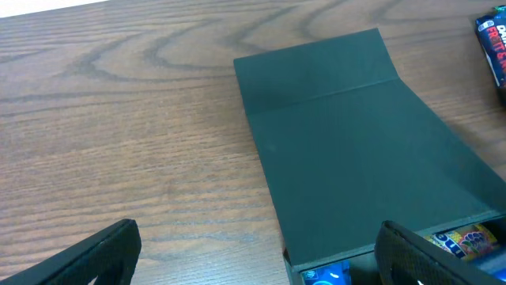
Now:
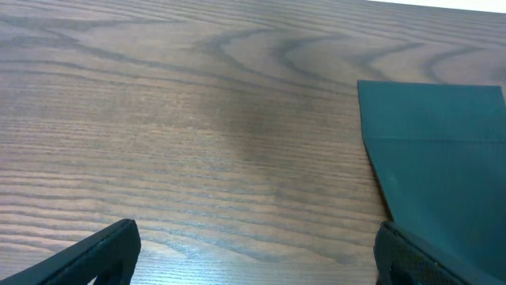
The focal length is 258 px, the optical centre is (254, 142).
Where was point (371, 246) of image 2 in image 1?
[274, 218]
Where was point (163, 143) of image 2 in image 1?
[49, 171]
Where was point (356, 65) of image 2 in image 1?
[229, 45]
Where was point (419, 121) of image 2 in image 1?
[301, 83]
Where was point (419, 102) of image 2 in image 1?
[298, 64]
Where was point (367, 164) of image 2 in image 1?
[254, 138]
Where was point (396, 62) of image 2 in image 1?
[269, 32]
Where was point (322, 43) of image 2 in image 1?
[193, 33]
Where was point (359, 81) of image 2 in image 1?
[234, 60]
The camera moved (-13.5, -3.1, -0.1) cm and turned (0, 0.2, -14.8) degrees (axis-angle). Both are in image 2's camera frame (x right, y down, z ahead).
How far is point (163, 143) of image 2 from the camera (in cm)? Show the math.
In image 1: (49, 171)
Lens distortion: small
Without the rotation = (49, 171) rotated by (0, -0.2, 14.8) degrees = (47, 117)
Disparity in x = 47 - 163 = -116 px
Pixels from centre = 47 - 254 = -207 px
Depth = (focal length * move right - pixels from centre * move ahead) / disparity = (258 * (-13.5) - (-207) * (-0.1)) / (-116) = (-3483 - 20.7) / (-116) = -3503.7 / (-116) = 30.2 cm
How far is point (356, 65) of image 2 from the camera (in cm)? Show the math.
In image 1: (229, 45)
Lens distortion: small
Without the rotation = (229, 45) rotated by (0, -0.2, 14.8) degrees = (254, 42)
Disparity in x = 254 - 356 = -102 px
Pixels from centre = 254 - 254 = 0 px
Depth = (focal length * move right - pixels from centre * move ahead) / disparity = (258 * (-13.5) - 0 * (-0.1)) / (-102) = (-3483 - 0) / (-102) = -3483 / (-102) = 34.1 cm
